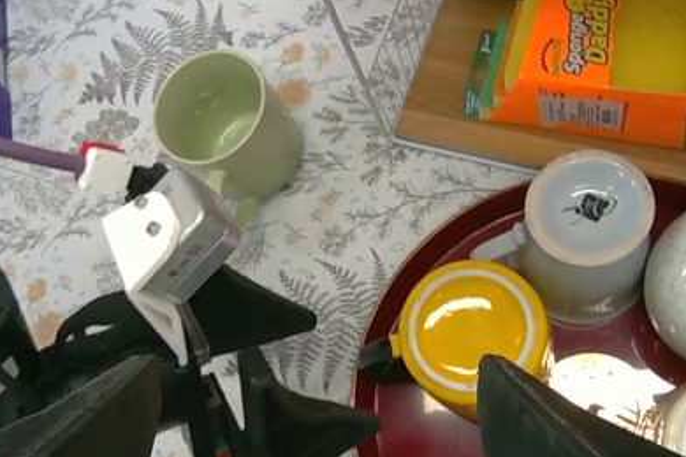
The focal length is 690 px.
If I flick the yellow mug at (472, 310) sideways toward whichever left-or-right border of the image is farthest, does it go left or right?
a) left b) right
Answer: a
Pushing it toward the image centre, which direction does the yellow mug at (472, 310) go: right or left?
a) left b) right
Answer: a
